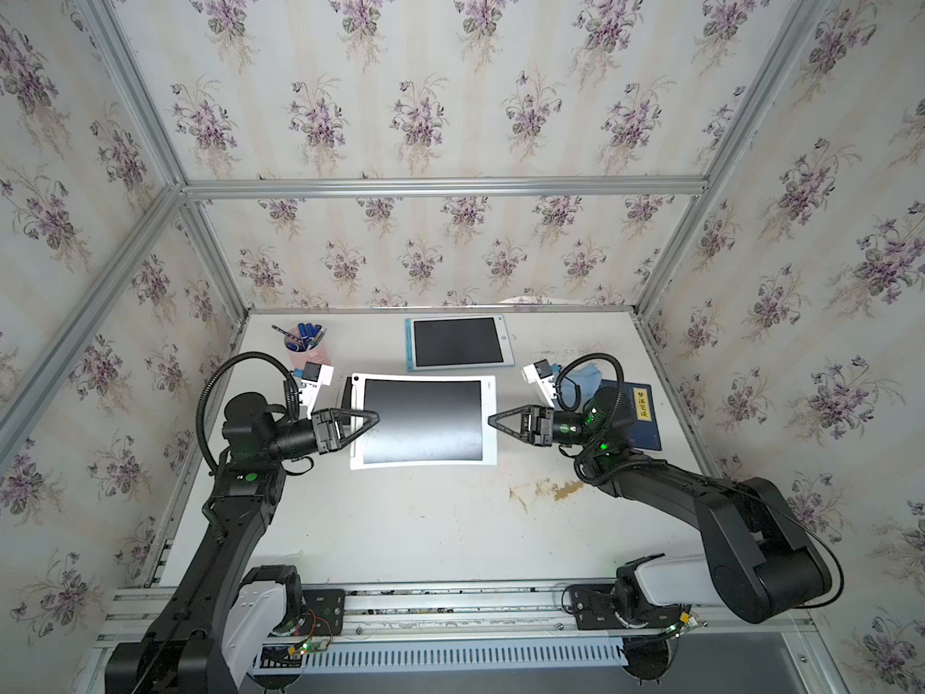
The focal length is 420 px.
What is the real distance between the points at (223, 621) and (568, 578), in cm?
61.2
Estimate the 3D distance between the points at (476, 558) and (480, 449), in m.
0.247
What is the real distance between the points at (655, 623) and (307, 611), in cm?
60.7
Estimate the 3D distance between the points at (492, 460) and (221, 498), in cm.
42.3
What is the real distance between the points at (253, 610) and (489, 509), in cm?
47.3
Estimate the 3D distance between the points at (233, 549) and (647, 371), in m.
1.026
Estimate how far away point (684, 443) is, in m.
0.974
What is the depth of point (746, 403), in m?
0.904
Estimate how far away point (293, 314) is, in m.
1.251
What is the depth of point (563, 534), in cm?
85.0
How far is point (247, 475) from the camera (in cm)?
59.3
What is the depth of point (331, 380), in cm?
67.3
